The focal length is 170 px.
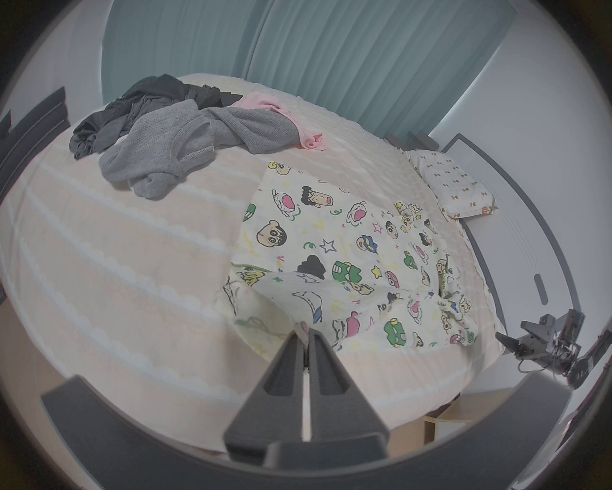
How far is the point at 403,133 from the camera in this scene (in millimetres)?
1292

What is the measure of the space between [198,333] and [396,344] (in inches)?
9.94

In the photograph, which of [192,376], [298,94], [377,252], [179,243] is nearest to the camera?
[192,376]

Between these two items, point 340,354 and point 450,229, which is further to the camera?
point 450,229

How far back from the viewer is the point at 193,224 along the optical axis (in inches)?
7.66

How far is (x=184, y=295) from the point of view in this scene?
149 millimetres

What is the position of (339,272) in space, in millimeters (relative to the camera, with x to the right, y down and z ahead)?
(50, 41, 242)

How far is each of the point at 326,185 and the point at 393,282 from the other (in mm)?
220

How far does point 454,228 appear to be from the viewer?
668 mm

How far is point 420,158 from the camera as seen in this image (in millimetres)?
912

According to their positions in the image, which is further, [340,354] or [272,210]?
[272,210]

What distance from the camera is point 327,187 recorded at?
1.023 ft

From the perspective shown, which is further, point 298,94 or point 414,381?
point 298,94

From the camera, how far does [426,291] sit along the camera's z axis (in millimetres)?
268

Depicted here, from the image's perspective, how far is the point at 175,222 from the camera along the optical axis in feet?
0.607

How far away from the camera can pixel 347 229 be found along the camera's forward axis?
0.285 metres

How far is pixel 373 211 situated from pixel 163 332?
15.10 inches

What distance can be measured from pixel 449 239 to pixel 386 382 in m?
0.622

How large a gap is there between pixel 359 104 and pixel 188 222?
1.536 m

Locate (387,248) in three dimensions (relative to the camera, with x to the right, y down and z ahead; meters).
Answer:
(0.164, 0.006, 0.309)

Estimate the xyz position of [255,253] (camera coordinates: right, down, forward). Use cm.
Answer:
(-6.1, 1.0, 19.6)

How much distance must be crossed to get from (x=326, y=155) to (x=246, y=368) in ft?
1.674

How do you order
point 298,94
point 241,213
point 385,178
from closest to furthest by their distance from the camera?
point 241,213 < point 385,178 < point 298,94
